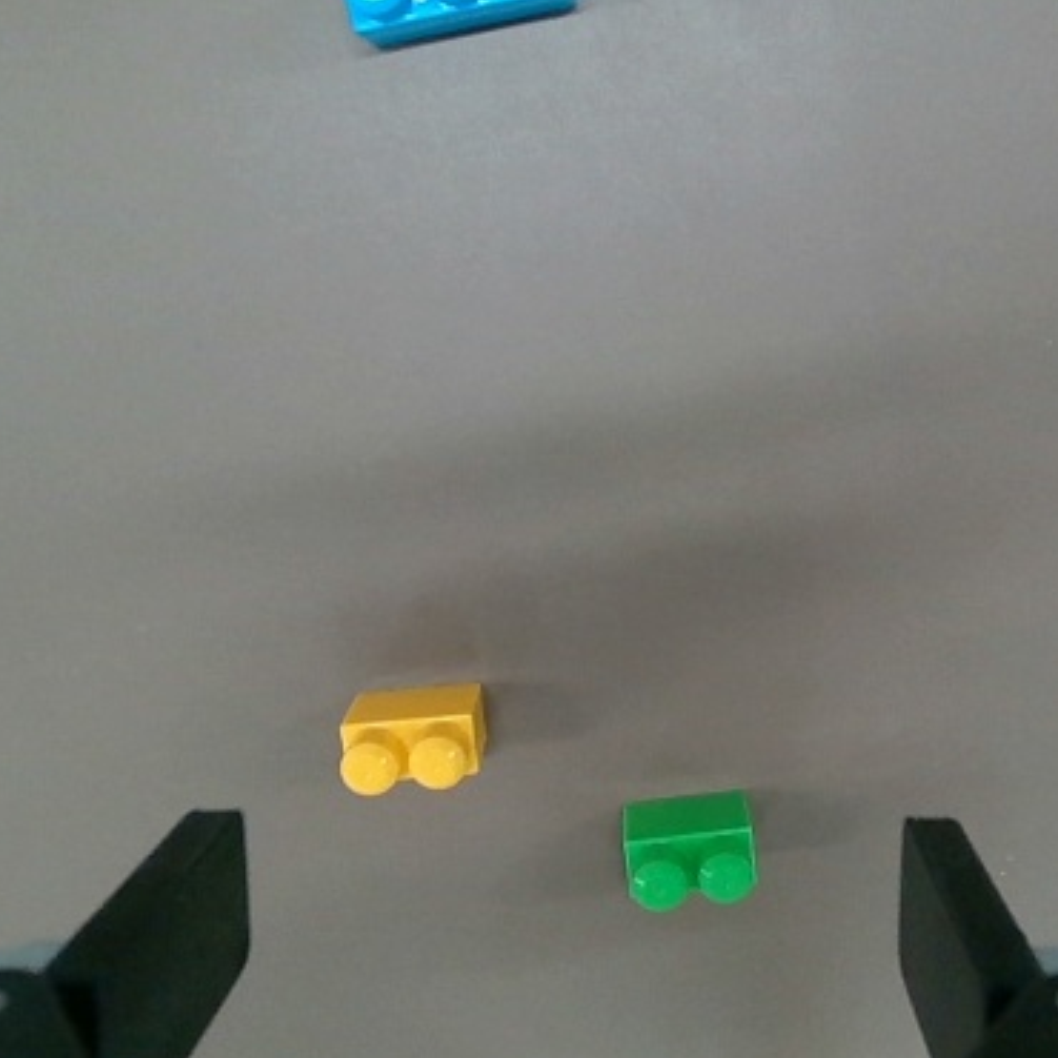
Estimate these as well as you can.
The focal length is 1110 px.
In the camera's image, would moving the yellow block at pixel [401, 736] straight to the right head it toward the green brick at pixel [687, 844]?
yes

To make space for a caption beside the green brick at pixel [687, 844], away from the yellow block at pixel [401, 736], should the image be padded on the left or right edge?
right

